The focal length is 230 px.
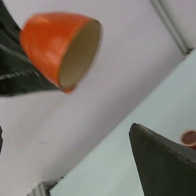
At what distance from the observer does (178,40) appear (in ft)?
2.736

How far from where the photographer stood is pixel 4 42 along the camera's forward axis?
0.215 m

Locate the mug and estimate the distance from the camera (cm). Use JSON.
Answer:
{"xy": [55, 46], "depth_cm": 17.2}

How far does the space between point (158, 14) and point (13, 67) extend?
664 millimetres

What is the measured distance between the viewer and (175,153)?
0.314 ft

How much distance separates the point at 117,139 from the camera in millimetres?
749

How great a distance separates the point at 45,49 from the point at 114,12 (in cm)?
60.0

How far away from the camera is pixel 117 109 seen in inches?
33.47

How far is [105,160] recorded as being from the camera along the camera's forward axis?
0.713m

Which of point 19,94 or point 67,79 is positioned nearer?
point 67,79

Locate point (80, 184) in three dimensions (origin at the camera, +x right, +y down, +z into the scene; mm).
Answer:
(-57, 269, 703)

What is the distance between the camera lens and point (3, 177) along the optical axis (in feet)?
2.546

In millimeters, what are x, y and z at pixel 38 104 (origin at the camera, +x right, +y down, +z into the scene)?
(-198, 18, 731)

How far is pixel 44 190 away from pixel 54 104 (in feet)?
1.036

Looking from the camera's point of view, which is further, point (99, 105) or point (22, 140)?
point (99, 105)

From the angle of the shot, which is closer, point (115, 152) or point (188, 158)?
point (188, 158)

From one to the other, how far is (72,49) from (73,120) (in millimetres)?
637

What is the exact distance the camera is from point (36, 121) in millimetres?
749
